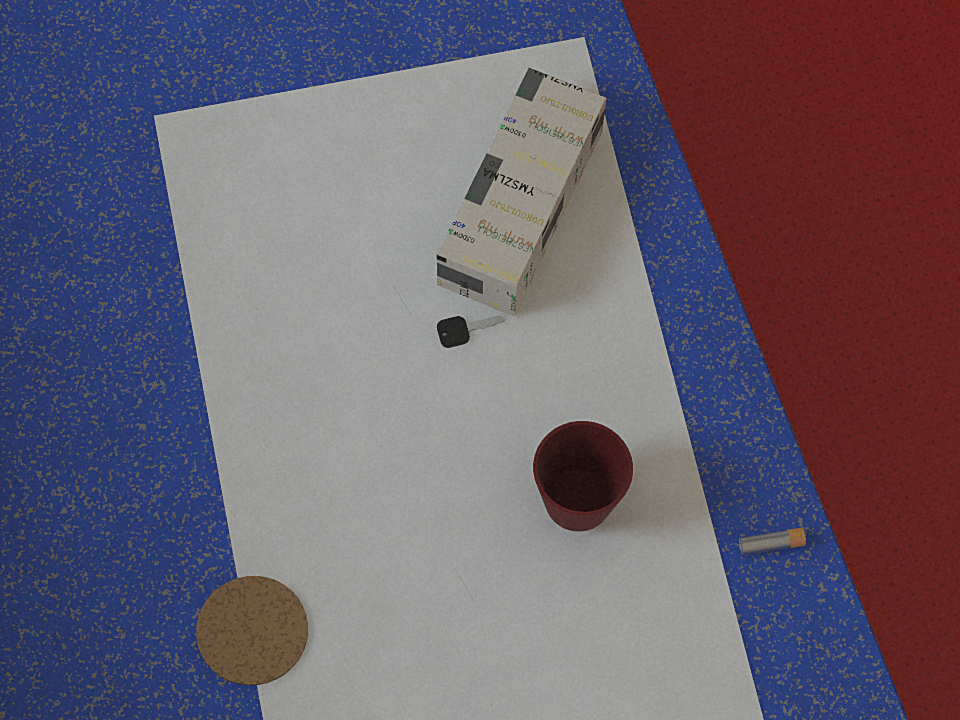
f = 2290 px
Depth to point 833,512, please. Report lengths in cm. 255
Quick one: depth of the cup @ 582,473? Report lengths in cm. 180
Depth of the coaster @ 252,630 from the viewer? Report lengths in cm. 175
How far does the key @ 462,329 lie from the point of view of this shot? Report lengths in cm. 184
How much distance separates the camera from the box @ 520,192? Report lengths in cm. 182
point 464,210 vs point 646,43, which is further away point 646,43
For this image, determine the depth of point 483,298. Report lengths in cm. 184
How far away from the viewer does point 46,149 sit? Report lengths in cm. 191
